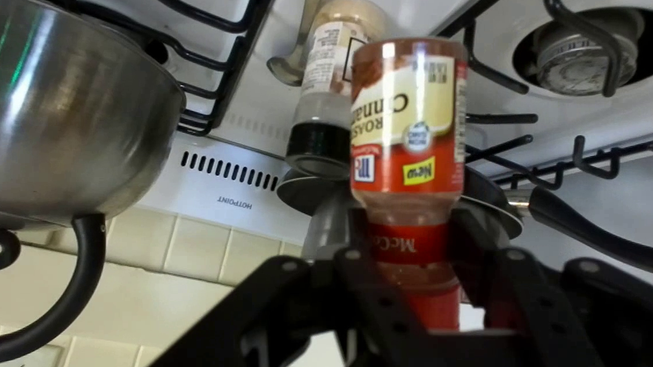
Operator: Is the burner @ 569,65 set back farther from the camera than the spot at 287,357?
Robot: yes
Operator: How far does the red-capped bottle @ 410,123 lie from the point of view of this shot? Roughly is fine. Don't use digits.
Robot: fifteen centimetres
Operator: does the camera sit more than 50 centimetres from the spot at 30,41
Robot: no
